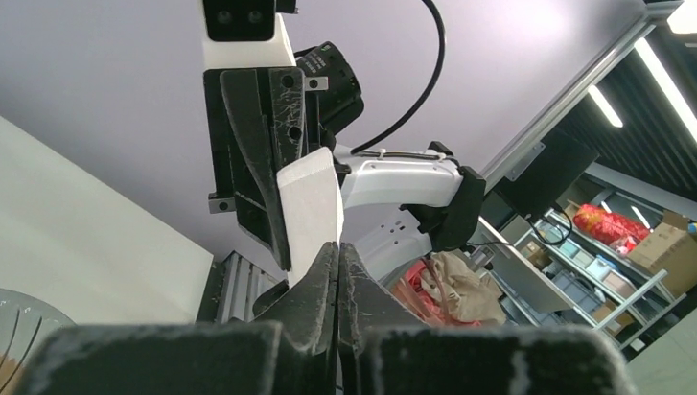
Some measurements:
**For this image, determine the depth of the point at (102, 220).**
634mm

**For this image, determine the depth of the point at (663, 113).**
2903mm

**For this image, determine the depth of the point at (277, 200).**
226mm

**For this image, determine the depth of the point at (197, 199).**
813mm

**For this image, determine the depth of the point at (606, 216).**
3332mm

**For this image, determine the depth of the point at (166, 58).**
714mm

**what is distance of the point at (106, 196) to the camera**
692mm

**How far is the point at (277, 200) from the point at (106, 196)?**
597mm

